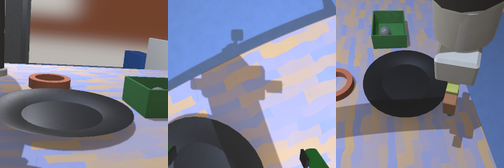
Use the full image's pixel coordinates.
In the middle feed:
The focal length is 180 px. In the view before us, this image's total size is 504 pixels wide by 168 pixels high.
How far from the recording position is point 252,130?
0.319 metres

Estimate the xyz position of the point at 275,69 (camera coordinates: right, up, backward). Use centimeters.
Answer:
(4.2, 2.5, -31.6)

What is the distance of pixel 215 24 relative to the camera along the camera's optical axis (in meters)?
1.034

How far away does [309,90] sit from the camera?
308 millimetres

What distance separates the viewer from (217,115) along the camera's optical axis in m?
0.327

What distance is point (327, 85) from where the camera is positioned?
305mm

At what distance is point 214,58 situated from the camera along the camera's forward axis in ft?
3.379

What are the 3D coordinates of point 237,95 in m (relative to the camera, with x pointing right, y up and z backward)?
(-0.026, -0.022, -0.323)

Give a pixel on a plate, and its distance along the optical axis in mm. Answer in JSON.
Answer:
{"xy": [210, 163], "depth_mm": 323}

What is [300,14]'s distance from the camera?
0.978 meters

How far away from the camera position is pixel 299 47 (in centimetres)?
31.2
